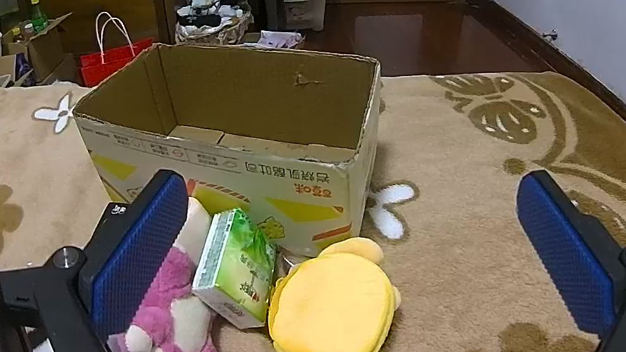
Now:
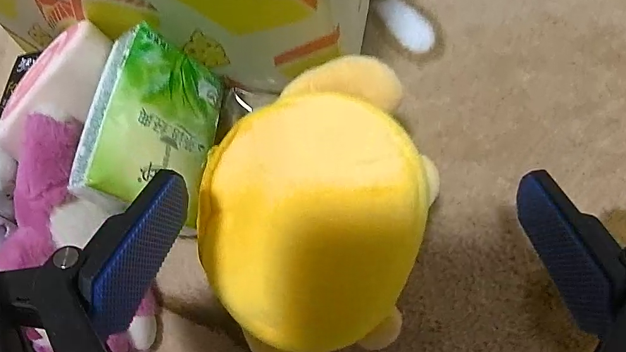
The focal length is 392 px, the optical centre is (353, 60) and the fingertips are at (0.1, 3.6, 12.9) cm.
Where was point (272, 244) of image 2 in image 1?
[316, 320]
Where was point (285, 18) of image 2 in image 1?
[324, 216]
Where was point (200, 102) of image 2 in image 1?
[266, 256]
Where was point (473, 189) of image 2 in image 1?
[423, 311]
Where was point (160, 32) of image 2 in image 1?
[248, 215]
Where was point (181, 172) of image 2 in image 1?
[258, 290]
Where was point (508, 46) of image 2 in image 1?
[448, 234]
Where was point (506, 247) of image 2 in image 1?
[443, 341]
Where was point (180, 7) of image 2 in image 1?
[266, 204]
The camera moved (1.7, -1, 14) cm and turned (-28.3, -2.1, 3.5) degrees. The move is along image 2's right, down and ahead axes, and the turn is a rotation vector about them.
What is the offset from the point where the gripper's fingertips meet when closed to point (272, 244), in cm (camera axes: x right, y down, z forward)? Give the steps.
In image 1: (316, 320)
Lens distortion: too large to triangulate
Estimated depth: about 10.5 cm
Right of the camera: about -2.4 cm
Down from the camera: about 5.4 cm
Offset = (right, down, depth) - fingertips = (-2.4, 5.4, 10.5) - (0.1, 3.6, 12.9) = (-2.5, 1.8, -2.4) cm
Between the fingers? maybe
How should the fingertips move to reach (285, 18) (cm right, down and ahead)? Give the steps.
In image 1: (324, 216)
Lens distortion: small
Corrected for the turn = (324, 216) rotated by (28.3, 2.1, -3.5) degrees = (343, 16)
Parallax in x = 343 - 285 = 58 px
Pixels from centre = 343 - 353 = -10 px
Depth = (focal length * move right - pixels from centre * move ahead) / parallax = (392 * 1.7 - (-10) * 14) / 58 = (666.4 - (-140)) / 58 = 806.4 / 58 = 13.9 cm
Right of the camera = (x - centre x) * depth / focal length = (285 - 353) * 13.9 / 392 = -2.4 cm
Down from the camera = (y - centre y) * depth / focal length = (18 - 60) * 13.9 / 392 = -1.5 cm
Offset = (right, down, depth) - fingertips = (-2.4, -1.5, 13.9) - (0.1, 3.6, 12.9) = (-2.5, -5.1, 1.0) cm
Between the fingers? no
